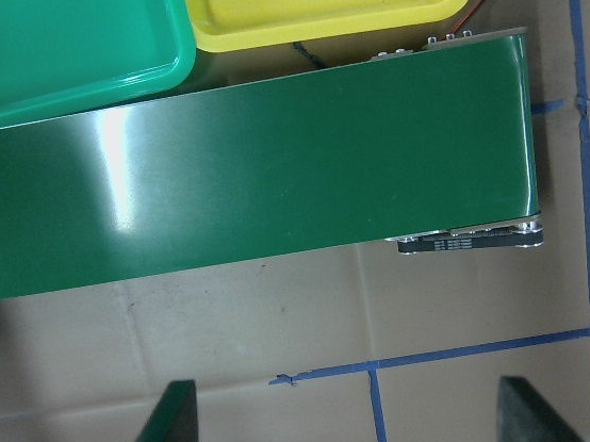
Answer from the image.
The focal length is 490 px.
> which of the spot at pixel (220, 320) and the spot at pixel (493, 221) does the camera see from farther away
Checking the spot at pixel (220, 320) against the spot at pixel (493, 221), the farther from the camera turns out to be the spot at pixel (220, 320).
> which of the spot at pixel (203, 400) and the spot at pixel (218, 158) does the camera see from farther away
Checking the spot at pixel (203, 400) against the spot at pixel (218, 158), the farther from the camera turns out to be the spot at pixel (203, 400).
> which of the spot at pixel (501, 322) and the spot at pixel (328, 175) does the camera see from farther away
Checking the spot at pixel (501, 322) against the spot at pixel (328, 175), the farther from the camera turns out to be the spot at pixel (501, 322).
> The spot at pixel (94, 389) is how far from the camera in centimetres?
Relative to the camera, the spot at pixel (94, 389) sits at a depth of 55.6 centimeters.
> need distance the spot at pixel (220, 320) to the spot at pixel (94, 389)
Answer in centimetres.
The segment joining the spot at pixel (220, 320) and the spot at pixel (94, 389) has a length of 16.6 centimeters.
